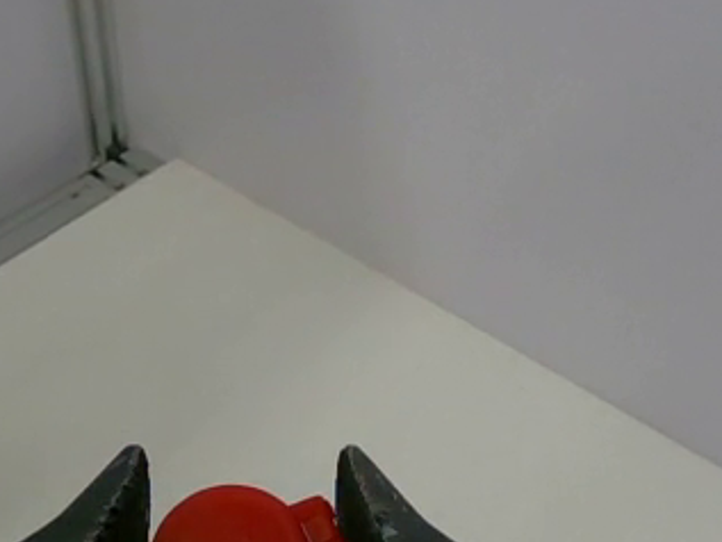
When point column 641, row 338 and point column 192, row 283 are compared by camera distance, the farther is point column 192, row 283.
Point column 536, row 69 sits 57.8 centimeters from the camera.
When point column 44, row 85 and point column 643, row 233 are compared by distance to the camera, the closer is point column 643, row 233.
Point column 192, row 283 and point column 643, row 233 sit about 35.0 centimeters from each other.
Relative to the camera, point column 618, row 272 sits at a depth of 61.6 centimeters.
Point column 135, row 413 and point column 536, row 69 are 35.6 centimeters apart.
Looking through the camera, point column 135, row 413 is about 62.7 centimeters away.
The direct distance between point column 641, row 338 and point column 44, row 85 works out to 57.1 centimeters.
